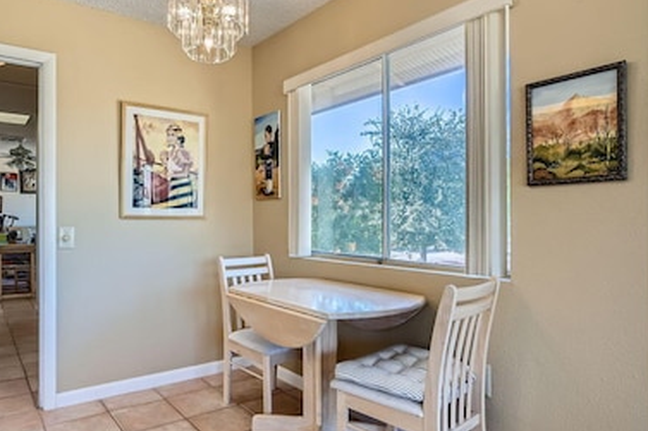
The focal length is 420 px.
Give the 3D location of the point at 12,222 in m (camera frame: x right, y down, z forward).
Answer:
(-5.93, 0.13, 7.33)

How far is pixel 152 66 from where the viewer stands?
9.11ft

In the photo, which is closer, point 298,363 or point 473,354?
point 473,354

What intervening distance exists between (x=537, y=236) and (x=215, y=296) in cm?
215

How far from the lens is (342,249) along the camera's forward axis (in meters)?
2.74

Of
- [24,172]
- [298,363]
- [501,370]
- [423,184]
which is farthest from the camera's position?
[24,172]

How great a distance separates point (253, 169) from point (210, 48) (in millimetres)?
1477

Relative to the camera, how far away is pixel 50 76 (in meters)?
2.34

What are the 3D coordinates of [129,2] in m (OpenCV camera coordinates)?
(-1.21, -1.32, 2.50)

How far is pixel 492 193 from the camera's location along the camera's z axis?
1910mm

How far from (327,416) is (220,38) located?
1.88 meters

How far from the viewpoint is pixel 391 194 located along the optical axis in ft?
8.01

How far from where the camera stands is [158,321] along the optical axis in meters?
2.80

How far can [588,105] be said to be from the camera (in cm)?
165

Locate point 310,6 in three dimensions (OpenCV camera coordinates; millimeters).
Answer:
(-114, -1331, 2729)

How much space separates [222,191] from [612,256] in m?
2.35

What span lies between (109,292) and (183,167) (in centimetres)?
98

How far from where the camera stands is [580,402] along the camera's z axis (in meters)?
1.66

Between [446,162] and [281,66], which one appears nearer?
[446,162]

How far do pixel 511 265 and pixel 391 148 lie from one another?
0.92 metres

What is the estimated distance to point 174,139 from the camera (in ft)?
9.41

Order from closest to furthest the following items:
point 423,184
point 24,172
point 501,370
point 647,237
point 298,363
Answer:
point 647,237, point 501,370, point 423,184, point 298,363, point 24,172

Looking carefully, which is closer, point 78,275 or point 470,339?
point 470,339
